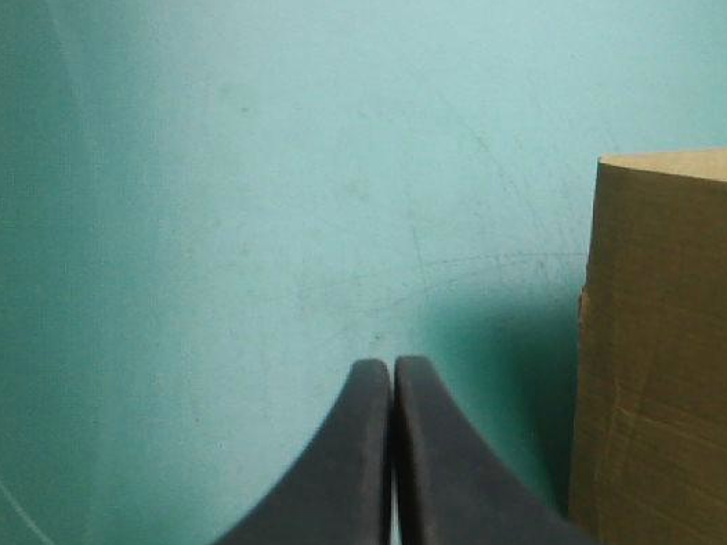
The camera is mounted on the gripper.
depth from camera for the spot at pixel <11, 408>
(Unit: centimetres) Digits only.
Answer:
29.4
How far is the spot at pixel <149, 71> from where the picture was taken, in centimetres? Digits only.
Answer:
36.5
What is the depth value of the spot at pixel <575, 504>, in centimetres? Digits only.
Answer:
33.5
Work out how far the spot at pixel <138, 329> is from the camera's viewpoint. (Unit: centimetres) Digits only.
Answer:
31.9
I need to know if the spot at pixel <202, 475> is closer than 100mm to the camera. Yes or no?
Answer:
no
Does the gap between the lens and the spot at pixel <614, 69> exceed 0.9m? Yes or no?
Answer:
no
